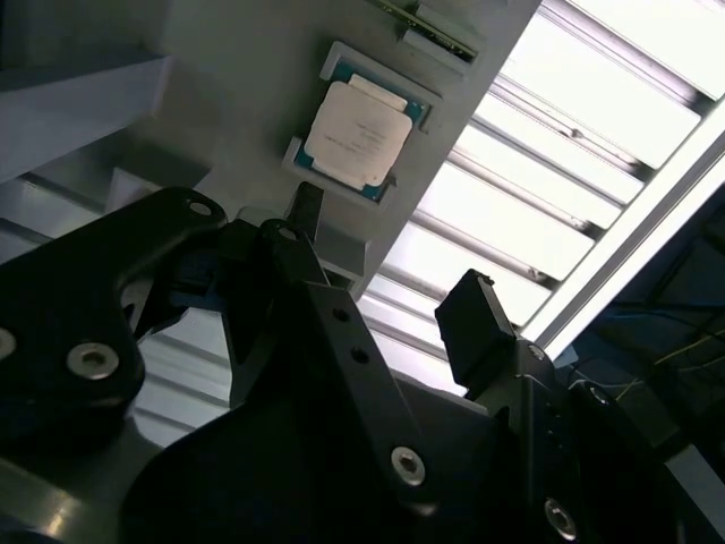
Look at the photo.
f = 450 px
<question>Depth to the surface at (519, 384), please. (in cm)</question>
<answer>Close to 9.9 cm.</answer>
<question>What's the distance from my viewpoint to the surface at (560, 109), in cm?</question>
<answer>It's roughly 22.6 cm from the lens.</answer>
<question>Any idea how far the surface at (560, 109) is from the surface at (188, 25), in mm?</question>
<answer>Around 185 mm.</answer>
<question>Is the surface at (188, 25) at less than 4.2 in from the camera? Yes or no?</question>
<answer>No</answer>
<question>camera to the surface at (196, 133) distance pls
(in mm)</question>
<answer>It's about 230 mm away.</answer>
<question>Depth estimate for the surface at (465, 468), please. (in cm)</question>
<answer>Approximately 7.5 cm.</answer>
